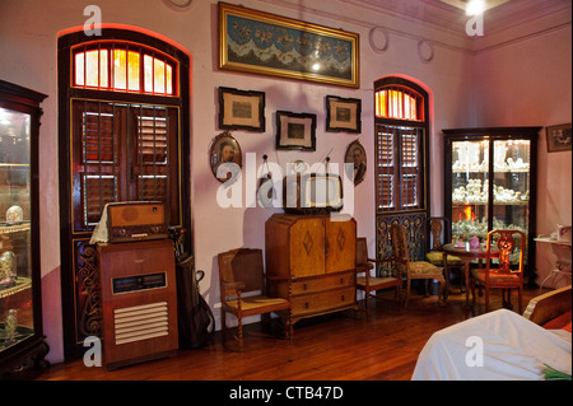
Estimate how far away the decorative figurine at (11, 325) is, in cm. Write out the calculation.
Opposite edges: (12, 308), (10, 341)
Physical span ~ 25.7 cm
Apparent span = sqrt((12 - 10)**2 + (341 - 308)**2) = 33 px
Focal length ~ 400 px
Depth = focal length * physical span / apparent span = 400 * 25.7 / 33 = 311.5 cm
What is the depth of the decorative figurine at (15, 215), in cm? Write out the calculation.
Opposite edges: (14, 204), (14, 224)
Physical span ~ 15.5 cm
Apparent span = 224 - 204 = 20 px
Depth = focal length * physical span / apparent span = 400 * 15.5 / 20 = 310.0 cm
